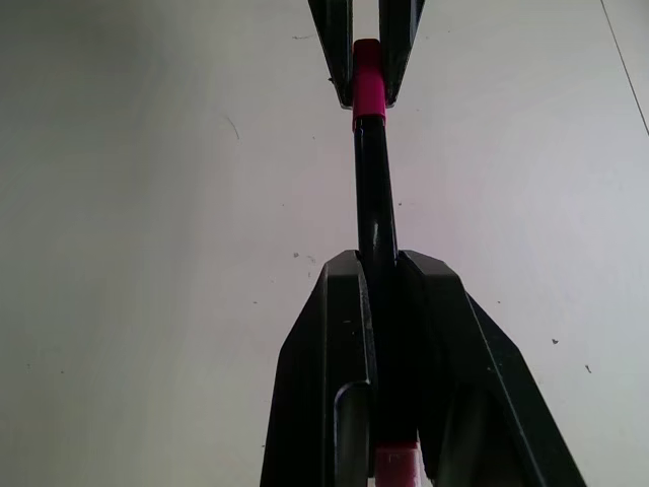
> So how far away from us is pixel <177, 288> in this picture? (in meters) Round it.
about 0.15 m
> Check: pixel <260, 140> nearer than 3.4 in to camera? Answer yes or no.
no
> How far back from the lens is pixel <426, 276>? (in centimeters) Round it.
about 8 cm
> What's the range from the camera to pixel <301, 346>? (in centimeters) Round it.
about 6 cm
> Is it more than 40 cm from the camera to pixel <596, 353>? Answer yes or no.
no
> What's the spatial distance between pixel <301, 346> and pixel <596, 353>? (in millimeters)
about 178 mm
